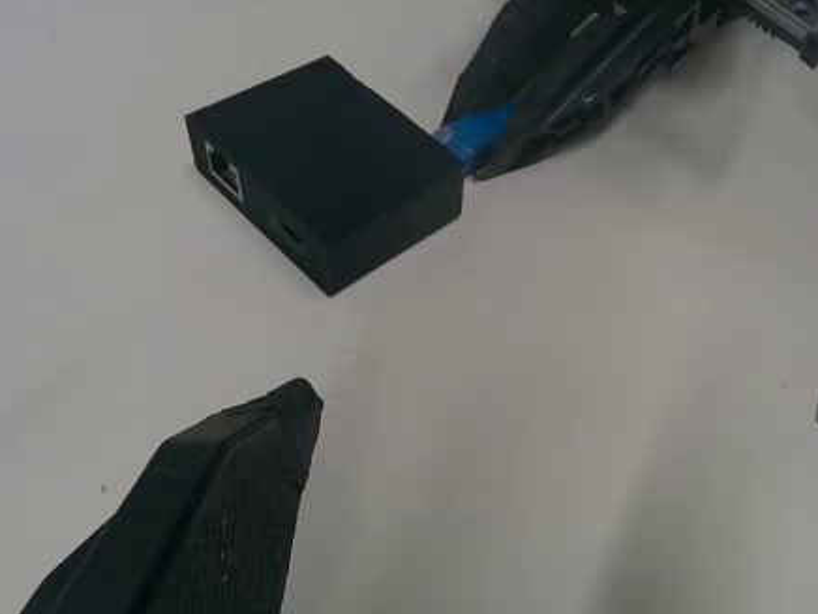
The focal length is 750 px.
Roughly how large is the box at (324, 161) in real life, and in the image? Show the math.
Physical span ≈ 5.8 cm
Edge pixels: (250, 89), (410, 245)
Span in the image = √((410 - 250)² + (245 - 89)²) = 223 px
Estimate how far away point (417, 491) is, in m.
0.149
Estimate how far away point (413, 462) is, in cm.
15.3
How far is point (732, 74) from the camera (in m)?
0.242
